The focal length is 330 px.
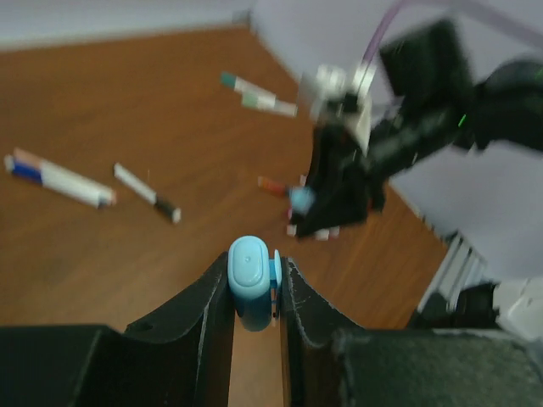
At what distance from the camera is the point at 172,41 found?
2.119 ft

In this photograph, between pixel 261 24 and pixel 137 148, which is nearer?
pixel 137 148

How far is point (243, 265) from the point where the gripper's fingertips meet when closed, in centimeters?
3.6

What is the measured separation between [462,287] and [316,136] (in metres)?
0.53

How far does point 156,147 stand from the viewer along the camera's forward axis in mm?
504

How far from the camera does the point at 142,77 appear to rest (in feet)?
1.84

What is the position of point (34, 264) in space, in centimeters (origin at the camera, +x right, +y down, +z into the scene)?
(-26.4, 6.4, 35.5)

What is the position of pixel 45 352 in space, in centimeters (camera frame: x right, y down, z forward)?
(-2.3, 1.4, 3.2)

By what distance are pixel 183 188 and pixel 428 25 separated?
0.36 meters

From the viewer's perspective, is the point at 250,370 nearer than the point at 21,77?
Yes

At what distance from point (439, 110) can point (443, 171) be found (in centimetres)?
44.6

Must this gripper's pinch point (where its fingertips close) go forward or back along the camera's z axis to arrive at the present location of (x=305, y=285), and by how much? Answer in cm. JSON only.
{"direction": "back", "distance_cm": 4.5}

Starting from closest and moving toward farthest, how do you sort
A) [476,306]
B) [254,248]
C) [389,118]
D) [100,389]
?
[100,389] → [254,248] → [389,118] → [476,306]

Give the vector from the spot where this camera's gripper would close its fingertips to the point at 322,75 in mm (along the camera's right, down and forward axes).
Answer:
(46, -132, 123)

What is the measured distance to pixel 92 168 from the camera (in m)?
0.44

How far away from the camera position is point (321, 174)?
347mm

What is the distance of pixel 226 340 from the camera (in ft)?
0.36

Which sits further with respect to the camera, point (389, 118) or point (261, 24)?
point (261, 24)

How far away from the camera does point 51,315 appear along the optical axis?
340 mm

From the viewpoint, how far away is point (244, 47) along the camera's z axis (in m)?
0.75

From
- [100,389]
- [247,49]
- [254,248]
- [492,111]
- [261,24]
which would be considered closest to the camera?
[100,389]

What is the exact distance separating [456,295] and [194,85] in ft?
2.12

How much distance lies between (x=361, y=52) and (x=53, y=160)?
0.62 metres

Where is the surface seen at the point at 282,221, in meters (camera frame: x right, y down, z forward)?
(0.009, 0.025, 0.544)

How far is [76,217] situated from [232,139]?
0.28 m

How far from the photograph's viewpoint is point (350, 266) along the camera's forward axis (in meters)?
0.56

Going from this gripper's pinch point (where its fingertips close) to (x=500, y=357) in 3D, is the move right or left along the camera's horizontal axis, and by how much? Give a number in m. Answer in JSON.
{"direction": "right", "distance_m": 0.030}
